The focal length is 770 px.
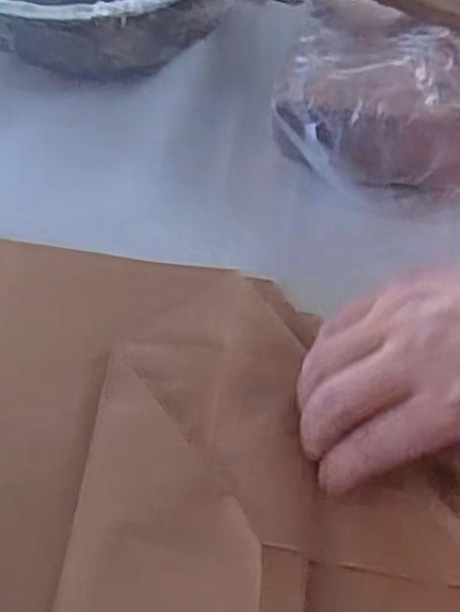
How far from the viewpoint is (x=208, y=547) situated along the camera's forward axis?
308 mm

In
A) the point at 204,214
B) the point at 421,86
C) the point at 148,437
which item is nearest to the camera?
the point at 148,437

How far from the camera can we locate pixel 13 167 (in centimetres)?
43.9

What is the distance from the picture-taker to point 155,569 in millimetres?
305

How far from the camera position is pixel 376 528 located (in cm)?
32.0

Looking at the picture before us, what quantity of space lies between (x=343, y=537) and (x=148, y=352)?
0.12 metres

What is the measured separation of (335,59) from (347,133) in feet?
0.13

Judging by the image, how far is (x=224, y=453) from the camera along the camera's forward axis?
0.33 meters

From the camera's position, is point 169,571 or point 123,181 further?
point 123,181

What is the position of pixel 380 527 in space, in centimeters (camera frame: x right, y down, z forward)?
(6.1, 9.0, 32.0)

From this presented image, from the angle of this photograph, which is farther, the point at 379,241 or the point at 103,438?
the point at 379,241

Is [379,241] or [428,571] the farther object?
[379,241]

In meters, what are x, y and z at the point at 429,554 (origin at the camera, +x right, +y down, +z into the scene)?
(0.079, 0.099, 0.315)

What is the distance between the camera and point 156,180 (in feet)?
1.44

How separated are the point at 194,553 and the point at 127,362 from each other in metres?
0.09

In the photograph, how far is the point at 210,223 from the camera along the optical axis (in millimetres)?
430

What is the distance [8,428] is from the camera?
13.76 inches

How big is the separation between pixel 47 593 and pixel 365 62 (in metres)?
0.29

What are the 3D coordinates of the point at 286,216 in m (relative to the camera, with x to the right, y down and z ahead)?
(0.030, -0.048, 0.417)

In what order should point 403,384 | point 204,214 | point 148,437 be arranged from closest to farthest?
point 403,384
point 148,437
point 204,214

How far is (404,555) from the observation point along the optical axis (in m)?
0.32

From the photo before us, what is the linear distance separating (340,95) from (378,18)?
0.183ft

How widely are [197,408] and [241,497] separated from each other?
0.04m
